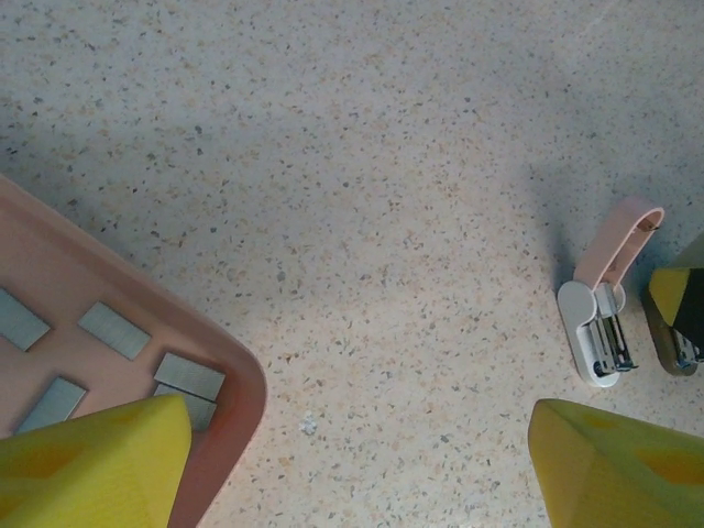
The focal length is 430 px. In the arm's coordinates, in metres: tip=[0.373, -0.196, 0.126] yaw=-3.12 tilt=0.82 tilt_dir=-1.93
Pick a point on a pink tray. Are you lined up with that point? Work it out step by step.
Pink tray: at (237, 402)
Where the gripper would land if it went straight down: (266, 400)
Gap right in the picture: about -0.015 m
Gap up in the picture: about -0.001 m
Picture right, in the arm's axes = (cos(yaw), sin(yaw)) = (cos(-3.12), sin(-3.12)) = (-1.000, -0.022)
Picture up, in the arm's axes = (-sin(yaw), cos(yaw)) = (0.022, -1.000)
Move = gap right * picture right + gap up * picture up = -0.015 * (-1.000, -0.022) + (-0.001) * (0.022, -1.000) = (0.015, 0.001) m
New position = tip + move = (0.373, -0.196) + (0.015, 0.001) = (0.388, -0.195) m
Length of the move = sqrt(0.015^2 + 0.001^2) = 0.015 m
Lined up (within 0.02 m)? 0.015 < 0.02, so yes
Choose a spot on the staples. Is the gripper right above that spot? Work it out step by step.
Staples: at (113, 330)
Where the gripper would land if it went straight down: (266, 400)
Gap right in the picture: about -0.066 m
Gap up in the picture: about 0.027 m
Picture right, in the arm's axes = (cos(yaw), sin(yaw)) = (cos(-3.12), sin(-3.12)) = (-1.000, -0.022)
Picture up, in the arm's axes = (-sin(yaw), cos(yaw)) = (0.022, -1.000)
Move = gap right * picture right + gap up * picture up = -0.066 * (-1.000, -0.022) + 0.027 * (0.022, -1.000) = (0.067, -0.026) m
New position = tip + move = (0.373, -0.196) + (0.067, -0.026) = (0.440, -0.222) m
Length of the move = sqrt(0.067^2 + (-0.026)^2) = 0.072 m
Lined up (within 0.02 m)? 0.072 >= 0.02, so no
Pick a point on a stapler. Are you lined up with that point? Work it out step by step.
Stapler: at (580, 319)
Where the gripper would land if it went straight down: (266, 400)
Gap right in the picture: about 0.179 m
Gap up in the picture: about 0.044 m
Picture right, in the arm's axes = (cos(yaw), sin(yaw)) = (cos(-3.12), sin(-3.12)) = (-1.000, -0.022)
Picture up, in the arm's axes = (-sin(yaw), cos(yaw)) = (0.022, -1.000)
Move = gap right * picture right + gap up * picture up = 0.179 * (-1.000, -0.022) + 0.044 * (0.022, -1.000) = (-0.178, -0.048) m
New position = tip + move = (0.373, -0.196) + (-0.178, -0.048) = (0.195, -0.244) m
Length of the move = sqrt((-0.178)^2 + (-0.048)^2) = 0.184 m
Lined up (within 0.02 m)? 0.184 >= 0.02, so no
